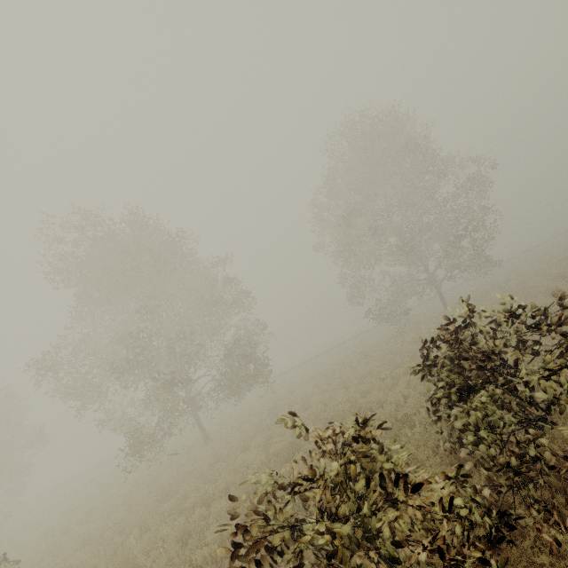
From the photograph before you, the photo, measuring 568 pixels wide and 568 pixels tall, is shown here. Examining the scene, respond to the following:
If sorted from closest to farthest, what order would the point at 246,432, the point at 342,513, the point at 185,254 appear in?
the point at 342,513 → the point at 246,432 → the point at 185,254

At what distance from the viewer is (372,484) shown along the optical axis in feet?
7.97

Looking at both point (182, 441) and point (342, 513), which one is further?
point (182, 441)

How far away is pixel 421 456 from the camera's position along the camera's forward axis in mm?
6227

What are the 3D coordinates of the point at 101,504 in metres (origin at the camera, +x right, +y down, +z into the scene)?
(-10.47, 12.66, 16.30)

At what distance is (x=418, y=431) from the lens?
789cm

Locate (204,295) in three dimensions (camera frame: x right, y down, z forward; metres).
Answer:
(-6.38, 0.96, 22.83)

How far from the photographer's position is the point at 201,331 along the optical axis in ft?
74.0

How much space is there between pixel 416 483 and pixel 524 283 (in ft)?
80.0

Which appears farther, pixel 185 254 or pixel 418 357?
pixel 185 254

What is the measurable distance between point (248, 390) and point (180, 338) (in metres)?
6.59

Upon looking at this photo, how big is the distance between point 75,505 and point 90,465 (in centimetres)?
3479

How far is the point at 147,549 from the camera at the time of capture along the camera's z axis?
8391 millimetres

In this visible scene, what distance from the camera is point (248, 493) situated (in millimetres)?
8656

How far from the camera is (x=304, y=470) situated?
3.53 meters

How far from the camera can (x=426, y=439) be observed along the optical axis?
7.26 metres

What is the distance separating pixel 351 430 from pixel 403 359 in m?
13.9

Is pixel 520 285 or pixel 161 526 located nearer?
pixel 161 526

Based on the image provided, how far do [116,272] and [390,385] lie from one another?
52.7 feet

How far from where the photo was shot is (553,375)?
3592 mm

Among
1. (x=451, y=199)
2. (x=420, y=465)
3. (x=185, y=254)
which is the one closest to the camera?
(x=420, y=465)
